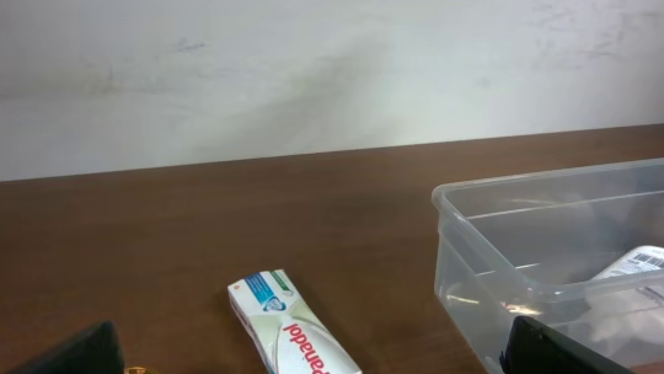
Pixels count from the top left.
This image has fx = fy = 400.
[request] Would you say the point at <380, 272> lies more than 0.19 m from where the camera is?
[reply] Yes
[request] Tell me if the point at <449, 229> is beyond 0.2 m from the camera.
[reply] Yes
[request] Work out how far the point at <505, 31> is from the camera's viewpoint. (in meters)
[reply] 0.626
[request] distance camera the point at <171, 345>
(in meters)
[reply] 0.304
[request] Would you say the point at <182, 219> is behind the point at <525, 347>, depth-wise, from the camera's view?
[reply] Yes
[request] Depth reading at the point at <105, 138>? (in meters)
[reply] 0.553
